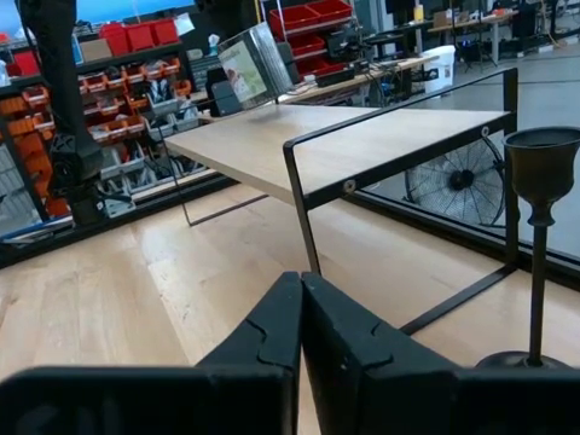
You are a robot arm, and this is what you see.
**The point at x=335, y=56 vs the point at x=265, y=228: is the first one farther from the camera?**
Yes

**The point at x=453, y=189 vs the point at x=354, y=405: is the first one farther from the camera?**
Yes

**The point at x=335, y=369 vs the point at x=3, y=150: is the first one farther from the camera?**
No

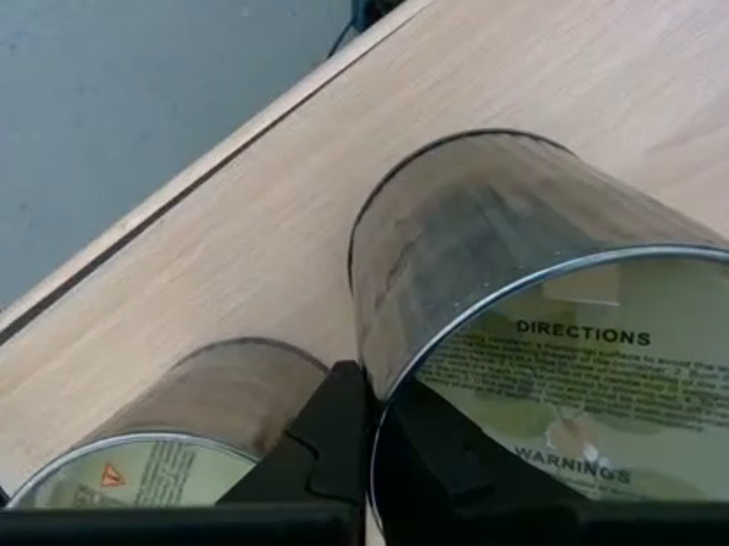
**The point at x=283, y=283 vs the point at x=529, y=431: is the first one farther from the camera?**
Yes

**The point at x=243, y=76 vs the point at x=513, y=265: is the first one farther from the camera?**
Yes

**The point at x=719, y=250 vs the point at x=464, y=539: is the first one farther from the camera?**
Yes

